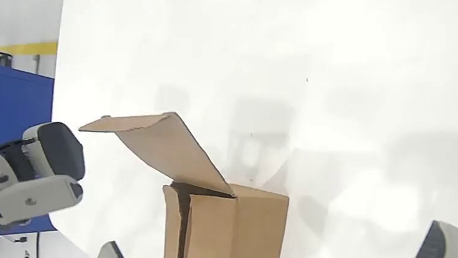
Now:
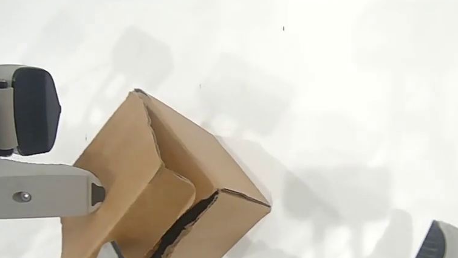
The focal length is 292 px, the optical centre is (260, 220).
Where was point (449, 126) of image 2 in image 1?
[453, 142]
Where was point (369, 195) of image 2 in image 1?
[391, 207]
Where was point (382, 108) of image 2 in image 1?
[393, 134]
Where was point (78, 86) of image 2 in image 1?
hidden
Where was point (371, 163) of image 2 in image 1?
[389, 181]
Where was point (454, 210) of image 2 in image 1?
out of view
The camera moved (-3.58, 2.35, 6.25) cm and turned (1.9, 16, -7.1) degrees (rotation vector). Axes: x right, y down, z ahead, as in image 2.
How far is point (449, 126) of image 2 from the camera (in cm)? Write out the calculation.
In image 1: (453, 142)
Lens distortion: small
Corrected for the turn = (453, 142) rotated by (-1.9, -16, 7.1) degrees = (357, 178)
Parallax in x = 357 - 449 = -92 px
Pixels from centre = 357 - 260 = 97 px
Depth = (focal length * move right - pixels from centre * move ahead) / parallax = (292 * (-3.58) - 97 * 6.25) / (-92) = (-1045.36 - 606.25) / (-92) = -1651.61 / (-92) = 18.0 cm
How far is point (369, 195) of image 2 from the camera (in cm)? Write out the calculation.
In image 1: (391, 207)
Lens distortion: small
Corrected for the turn = (391, 207) rotated by (-1.9, -16, 7.1) degrees = (302, 228)
Parallax in x = 302 - 369 = -67 px
Pixels from centre = 302 - 260 = 42 px
Depth = (focal length * move right - pixels from centre * move ahead) / parallax = (292 * (-3.58) - 42 * 6.25) / (-67) = (-1045.36 - 262.5) / (-67) = -1307.86 / (-67) = 19.5 cm
